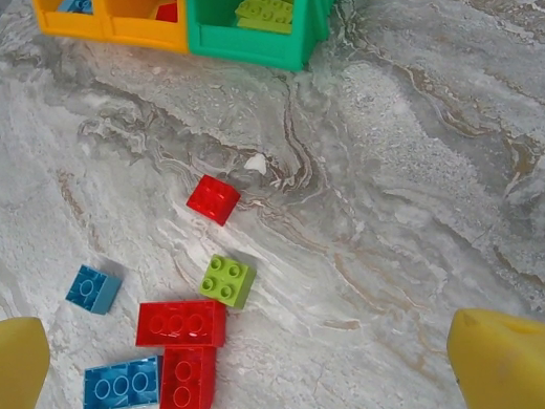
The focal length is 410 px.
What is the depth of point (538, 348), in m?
0.070
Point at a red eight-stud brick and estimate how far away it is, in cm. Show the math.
Pixel: (181, 322)
Endpoints: (137, 323), (225, 323)
Size in the image = 225 − 137 = 88 px
Actual size ≈ 6.8 cm
Depth = focal length × actual size ÷ size in the image = 410 × 6.8 ÷ 88 = 31.7 cm
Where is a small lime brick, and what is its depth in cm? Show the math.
Pixel: (229, 281)
Endpoints: (206, 273), (250, 290)
Size in the image = √((250 − 206)² + (290 − 273)²) = 47 px
Actual size ≈ 3.6 cm
Depth = focal length × actual size ÷ size in the image = 410 × 3.6 ÷ 47 = 31.4 cm
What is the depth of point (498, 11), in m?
0.339
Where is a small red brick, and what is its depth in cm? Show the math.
Pixel: (213, 198)
Endpoints: (195, 188), (232, 209)
Size in the image = √((232 − 195)² + (209 − 188)²) = 43 px
Actual size ≈ 3.6 cm
Depth = focal length × actual size ÷ size in the image = 410 × 3.6 ÷ 43 = 34.3 cm
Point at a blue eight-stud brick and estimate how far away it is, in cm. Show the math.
Pixel: (122, 383)
Endpoints: (82, 391), (159, 379)
Size in the image = √((159 − 82)² + (391 − 379)²) = 78 px
Actual size ≈ 6.0 cm
Depth = focal length × actual size ÷ size in the image = 410 × 6.0 ÷ 78 = 31.5 cm
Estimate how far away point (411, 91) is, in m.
0.337
